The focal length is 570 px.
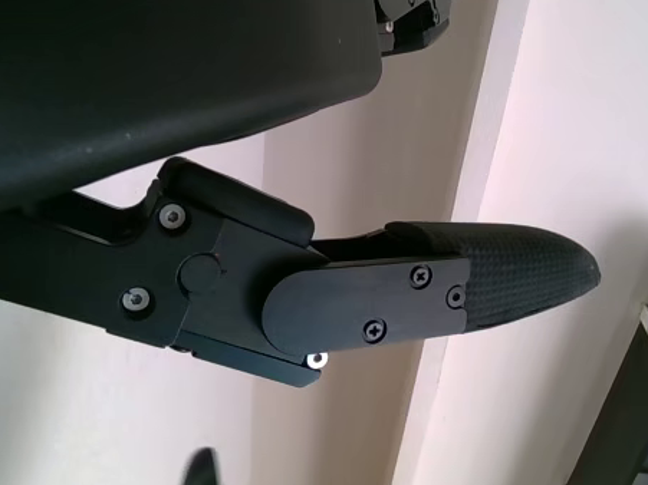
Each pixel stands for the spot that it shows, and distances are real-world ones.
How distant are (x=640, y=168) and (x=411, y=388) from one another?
0.544ft

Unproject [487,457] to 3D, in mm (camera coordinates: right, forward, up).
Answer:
(104, 364, -135)

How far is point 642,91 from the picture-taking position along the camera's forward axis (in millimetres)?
253

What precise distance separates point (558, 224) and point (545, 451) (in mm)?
159

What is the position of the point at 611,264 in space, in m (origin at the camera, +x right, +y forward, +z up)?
(0.151, 0.295, -0.012)

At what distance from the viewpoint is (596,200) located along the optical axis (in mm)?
279

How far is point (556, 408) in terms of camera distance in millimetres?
343

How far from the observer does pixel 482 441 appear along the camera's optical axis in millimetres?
358

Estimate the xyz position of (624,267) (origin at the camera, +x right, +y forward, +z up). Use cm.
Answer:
(15.8, 29.5, -1.3)

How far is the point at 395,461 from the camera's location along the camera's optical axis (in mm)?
348

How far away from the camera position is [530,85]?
0.838 ft

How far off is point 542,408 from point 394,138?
7.54 inches

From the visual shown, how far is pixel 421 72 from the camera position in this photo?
0.258 m

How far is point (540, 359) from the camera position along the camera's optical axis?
1.070 ft

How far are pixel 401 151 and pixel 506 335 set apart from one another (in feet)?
0.403

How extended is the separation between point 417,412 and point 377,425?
0.134 ft

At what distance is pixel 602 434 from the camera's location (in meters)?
0.336

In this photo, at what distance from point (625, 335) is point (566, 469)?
108 mm
